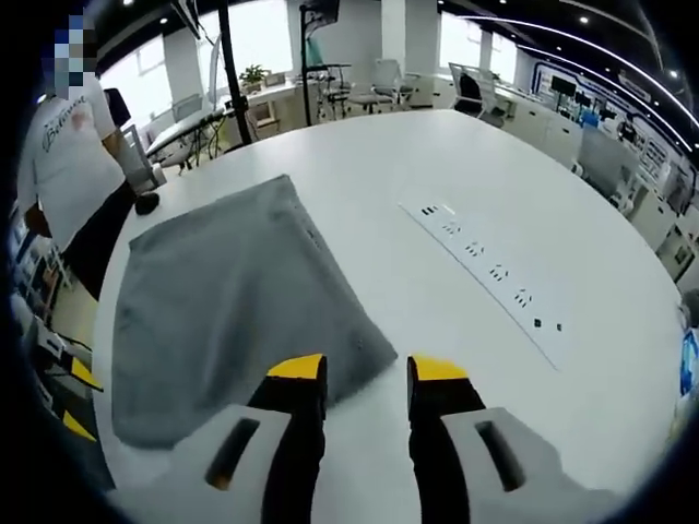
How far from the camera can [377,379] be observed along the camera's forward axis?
167 millimetres

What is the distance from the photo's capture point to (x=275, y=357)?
0.18 meters

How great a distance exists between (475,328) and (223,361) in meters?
0.24

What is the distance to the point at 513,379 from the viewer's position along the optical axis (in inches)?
5.98

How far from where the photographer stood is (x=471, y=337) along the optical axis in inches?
7.31

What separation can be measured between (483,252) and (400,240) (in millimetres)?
105

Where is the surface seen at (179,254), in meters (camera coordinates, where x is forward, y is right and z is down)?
(0.266, -0.271, 0.001)

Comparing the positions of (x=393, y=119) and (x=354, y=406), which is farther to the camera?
(x=393, y=119)

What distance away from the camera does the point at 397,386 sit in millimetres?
162

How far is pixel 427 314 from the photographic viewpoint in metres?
0.20

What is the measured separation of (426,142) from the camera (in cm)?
48.3

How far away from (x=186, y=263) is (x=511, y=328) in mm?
406

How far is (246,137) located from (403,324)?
0.85m

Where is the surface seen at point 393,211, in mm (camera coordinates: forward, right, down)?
(309, 45, -59)

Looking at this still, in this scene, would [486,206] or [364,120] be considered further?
[364,120]

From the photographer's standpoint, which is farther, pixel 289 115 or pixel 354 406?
pixel 289 115

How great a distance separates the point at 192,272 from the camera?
0.24 metres
